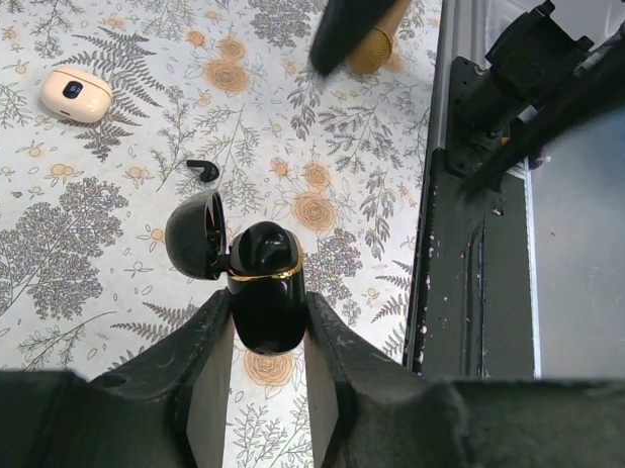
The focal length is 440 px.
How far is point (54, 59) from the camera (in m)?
0.395
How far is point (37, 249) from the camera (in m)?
0.321
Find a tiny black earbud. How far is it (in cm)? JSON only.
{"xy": [207, 176], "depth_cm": 38.5}
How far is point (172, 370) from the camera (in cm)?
8.0
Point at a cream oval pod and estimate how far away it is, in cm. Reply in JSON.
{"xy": [77, 95], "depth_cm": 35.9}
